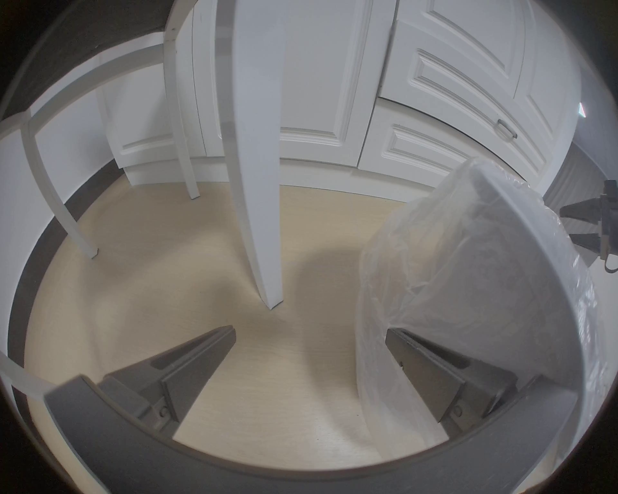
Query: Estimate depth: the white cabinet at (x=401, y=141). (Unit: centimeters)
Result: Its depth is about 33.5 centimetres.
